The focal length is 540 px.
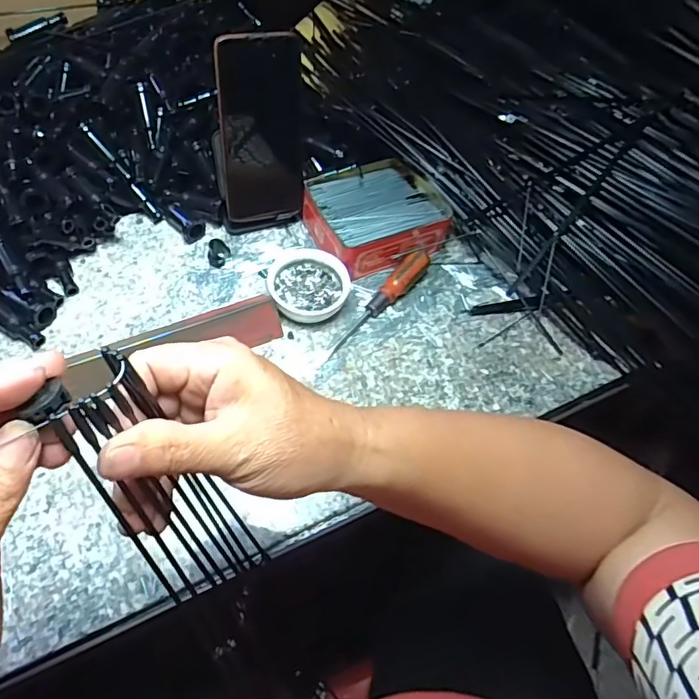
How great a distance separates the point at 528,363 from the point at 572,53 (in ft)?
1.104

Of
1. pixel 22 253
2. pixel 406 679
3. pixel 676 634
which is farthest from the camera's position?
pixel 406 679

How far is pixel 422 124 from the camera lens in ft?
1.802

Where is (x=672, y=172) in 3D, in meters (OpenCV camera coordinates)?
(0.289, -0.164, 0.510)

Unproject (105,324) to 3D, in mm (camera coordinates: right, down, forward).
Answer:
(-218, -23, 460)

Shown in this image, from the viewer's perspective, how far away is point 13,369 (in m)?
0.184

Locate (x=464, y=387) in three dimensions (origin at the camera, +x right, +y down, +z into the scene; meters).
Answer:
(0.094, 0.028, 0.476)

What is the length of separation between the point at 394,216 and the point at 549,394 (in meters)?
0.209

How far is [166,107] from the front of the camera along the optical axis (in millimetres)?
516

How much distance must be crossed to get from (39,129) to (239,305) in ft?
0.886

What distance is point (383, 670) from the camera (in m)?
0.587

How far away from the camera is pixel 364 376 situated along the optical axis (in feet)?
1.537

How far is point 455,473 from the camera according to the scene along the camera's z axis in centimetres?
29.2

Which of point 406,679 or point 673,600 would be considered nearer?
point 673,600

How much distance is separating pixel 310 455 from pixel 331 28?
0.567 metres

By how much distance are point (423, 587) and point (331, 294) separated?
0.308 metres

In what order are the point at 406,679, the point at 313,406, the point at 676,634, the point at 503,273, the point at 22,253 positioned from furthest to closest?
1. the point at 406,679
2. the point at 503,273
3. the point at 22,253
4. the point at 676,634
5. the point at 313,406

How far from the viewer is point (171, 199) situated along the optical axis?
52.6 centimetres

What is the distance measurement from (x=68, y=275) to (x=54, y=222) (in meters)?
0.051

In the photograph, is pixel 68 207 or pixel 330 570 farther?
pixel 330 570

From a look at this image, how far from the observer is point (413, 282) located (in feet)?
1.703

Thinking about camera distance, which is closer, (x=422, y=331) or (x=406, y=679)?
(x=422, y=331)

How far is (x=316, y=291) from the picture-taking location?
497 millimetres
